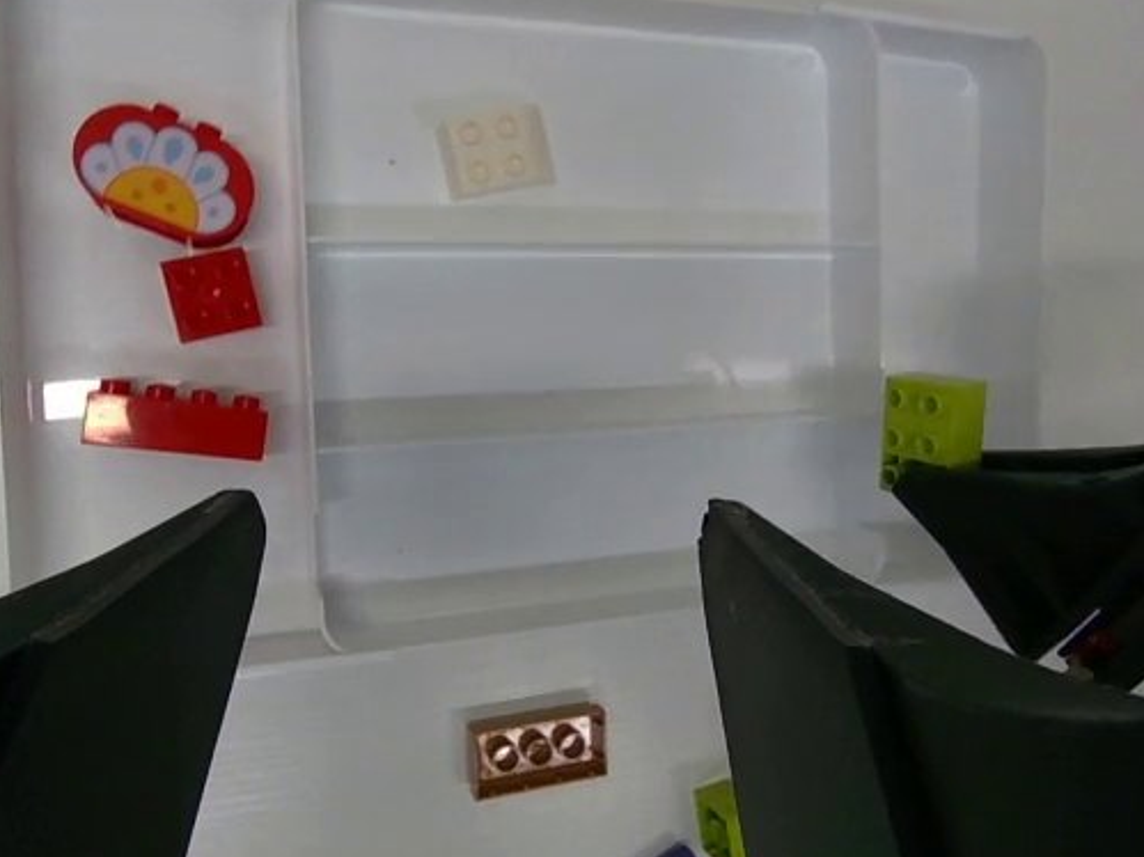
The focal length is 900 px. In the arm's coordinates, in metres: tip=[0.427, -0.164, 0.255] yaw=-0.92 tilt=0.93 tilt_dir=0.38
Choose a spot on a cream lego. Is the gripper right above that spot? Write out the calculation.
Cream lego: pixel (496, 150)
Spot straight below the gripper: (305, 453)
Offset right in the picture ≈ 0.080 m
Offset up in the picture ≈ 0.131 m
Picture right, in the arm's axes = (cos(yaw), sin(yaw)) = (cos(-0.92), sin(-0.92)) = (0.606, -0.796)
Picture up, in the arm's axes = (-sin(yaw), cos(yaw)) = (0.796, 0.606)
Move = offset right × picture right + offset up × picture up = 0.080 × (0.606, -0.796) + 0.131 × (0.796, 0.606) = (0.153, 0.016) m
New position = tip + move = (0.427, -0.164) + (0.153, 0.016) = (0.580, -0.148) m
Length of the move = √(0.153² + 0.016²) = 0.154 m
Lined up (within 0.02 m)? 0.154 ≥ 0.02, so no
